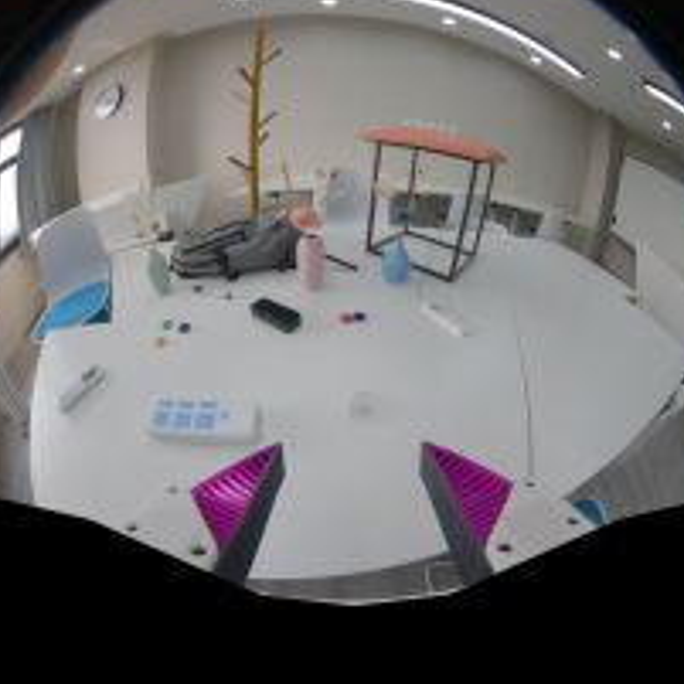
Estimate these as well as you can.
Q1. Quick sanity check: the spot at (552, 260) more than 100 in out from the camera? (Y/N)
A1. N.

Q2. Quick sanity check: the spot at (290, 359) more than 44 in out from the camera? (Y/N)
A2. N.

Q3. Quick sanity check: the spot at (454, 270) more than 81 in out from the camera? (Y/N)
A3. N.

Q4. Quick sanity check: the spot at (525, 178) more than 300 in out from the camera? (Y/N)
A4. N.

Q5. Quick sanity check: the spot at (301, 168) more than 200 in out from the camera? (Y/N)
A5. N.

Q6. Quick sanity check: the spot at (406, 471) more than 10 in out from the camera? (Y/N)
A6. Y.

